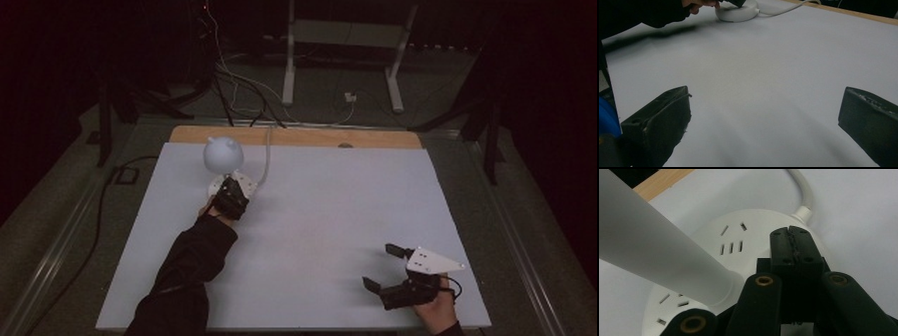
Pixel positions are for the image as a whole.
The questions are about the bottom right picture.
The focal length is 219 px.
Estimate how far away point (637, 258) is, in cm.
6.9
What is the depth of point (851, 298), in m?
0.064
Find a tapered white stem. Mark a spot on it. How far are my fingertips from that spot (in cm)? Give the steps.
Where the fingertips would meet: at (786, 253), depth ~ 11.4 cm
Tapered white stem: at (630, 239), depth ~ 6.5 cm
Ahead = object depth - fingertip depth = 6.5 - 11.4 = -4.9 cm
Right of the fingertips ~ -5.0 cm
Down from the fingertips ~ -0.7 cm
Distance = sqrt(ahead**2 + right**2 + down**2) = sqrt((-4.9)**2 + (-5.0)**2 + (-0.7)**2) = 7.0 cm
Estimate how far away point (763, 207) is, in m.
0.185
